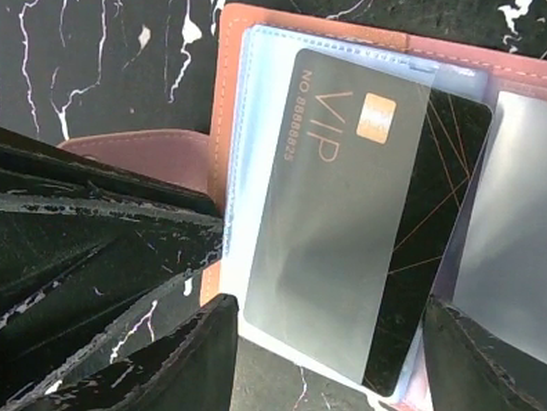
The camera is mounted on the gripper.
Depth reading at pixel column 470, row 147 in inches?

5.0 inches

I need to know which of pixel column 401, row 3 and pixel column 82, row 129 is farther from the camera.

pixel column 82, row 129

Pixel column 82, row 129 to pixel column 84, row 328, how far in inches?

3.7 inches

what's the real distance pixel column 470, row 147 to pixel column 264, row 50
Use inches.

2.6 inches

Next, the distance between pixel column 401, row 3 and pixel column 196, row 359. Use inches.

4.0 inches

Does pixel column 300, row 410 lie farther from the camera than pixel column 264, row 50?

yes

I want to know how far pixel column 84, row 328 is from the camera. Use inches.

6.2 inches

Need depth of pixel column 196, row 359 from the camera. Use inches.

4.1 inches

